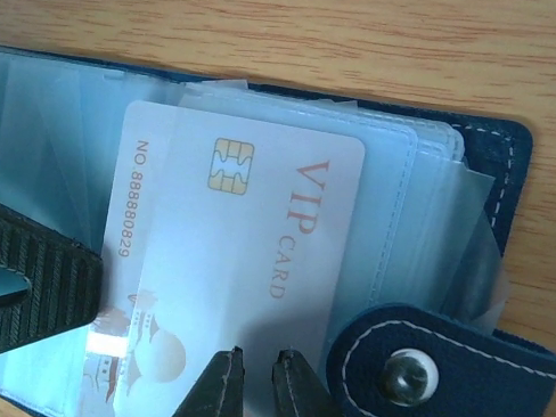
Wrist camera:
Estimate depth: the surface at [371, 360]. I need it in centimetres. Round it. Number only. 8
Using depth, how far is the surface at [423, 171] from the surface at [505, 16]? I need it in centimetres. Round it. Number only. 4
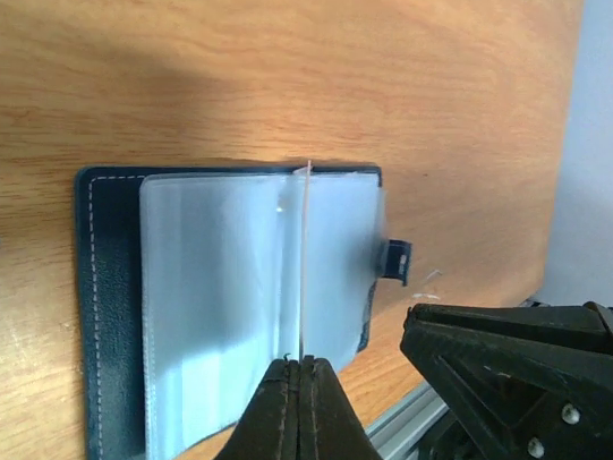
Estimate depth: the surface at [316, 286]. I need it in centimetres. Round it. Number only. 20
Using depth, how far is the surface at [559, 220] from the surface at [137, 128]? I need it in centimetres. Round it. Number only. 63
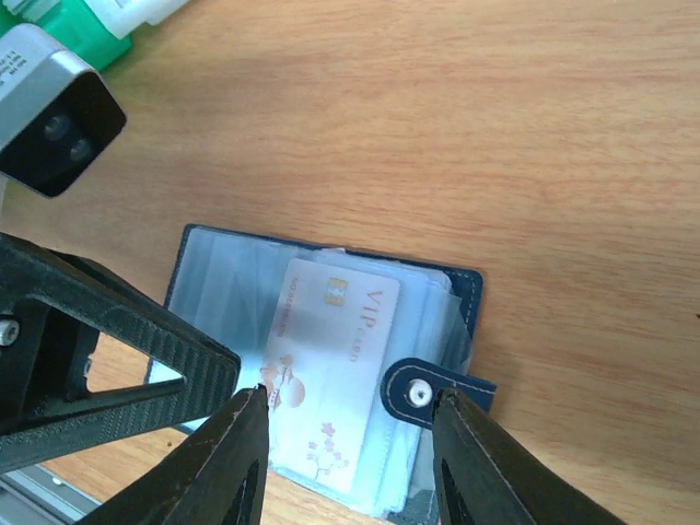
Estimate depth: the surface at [105, 65]. I need it in centimetres. Round it. Number only. 28
Using depth, how far is the surface at [532, 182] from the surface at [34, 116]? I need it in centimetres. Round it. Number only. 17
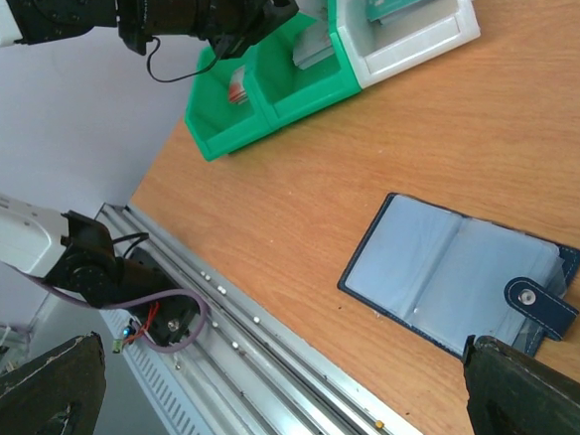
Estimate depth: the surface at [292, 274]. I need it in centimetres. Round it. Number only. 40
Using depth, how far is the surface at [292, 274] from the surface at [78, 201]? I need it in centimetres. Round it. Number only. 53
